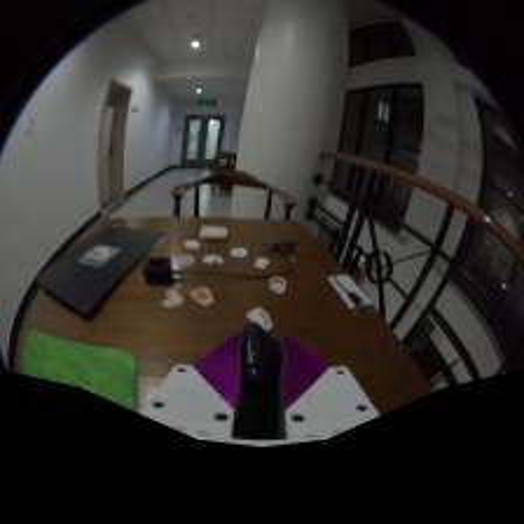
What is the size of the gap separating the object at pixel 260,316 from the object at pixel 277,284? Approximately 0.050 meters.
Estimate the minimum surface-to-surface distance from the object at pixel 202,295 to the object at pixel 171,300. Approximately 0.018 meters.
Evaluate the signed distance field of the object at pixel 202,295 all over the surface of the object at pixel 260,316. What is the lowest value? Approximately 0.057 meters.
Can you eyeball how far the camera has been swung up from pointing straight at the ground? Approximately 59 deg.
